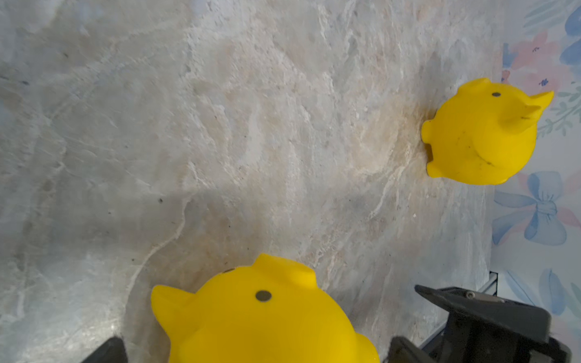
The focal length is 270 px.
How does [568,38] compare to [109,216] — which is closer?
[109,216]

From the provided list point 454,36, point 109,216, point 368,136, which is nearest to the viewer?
point 109,216

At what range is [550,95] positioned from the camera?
332 millimetres

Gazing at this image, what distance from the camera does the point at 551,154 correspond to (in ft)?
2.012

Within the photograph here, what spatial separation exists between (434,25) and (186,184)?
39.0 cm

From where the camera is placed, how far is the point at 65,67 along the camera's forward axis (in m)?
0.119

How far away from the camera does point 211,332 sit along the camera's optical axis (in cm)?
10.6

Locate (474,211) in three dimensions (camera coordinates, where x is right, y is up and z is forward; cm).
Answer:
(33.6, -5.3, 55.0)

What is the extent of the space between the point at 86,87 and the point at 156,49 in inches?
1.68

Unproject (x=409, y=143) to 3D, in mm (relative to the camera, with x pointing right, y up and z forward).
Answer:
(146, 44, 363)

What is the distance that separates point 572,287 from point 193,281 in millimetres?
760

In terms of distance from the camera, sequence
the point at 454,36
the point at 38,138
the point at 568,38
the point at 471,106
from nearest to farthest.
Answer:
the point at 38,138 → the point at 471,106 → the point at 454,36 → the point at 568,38

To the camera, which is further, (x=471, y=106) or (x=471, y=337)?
(x=471, y=106)

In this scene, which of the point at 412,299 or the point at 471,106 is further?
the point at 412,299

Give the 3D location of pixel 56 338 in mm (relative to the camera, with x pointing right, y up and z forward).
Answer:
(-114, -72, 118)

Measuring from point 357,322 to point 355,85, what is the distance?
23.0 cm

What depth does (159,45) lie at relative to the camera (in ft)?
0.488

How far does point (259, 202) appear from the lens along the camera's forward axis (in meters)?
0.201

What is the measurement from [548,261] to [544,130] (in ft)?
0.819

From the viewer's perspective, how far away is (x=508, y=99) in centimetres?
32.1

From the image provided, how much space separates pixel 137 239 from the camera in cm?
14.3

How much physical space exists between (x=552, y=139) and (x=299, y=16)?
641mm

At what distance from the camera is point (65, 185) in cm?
12.0
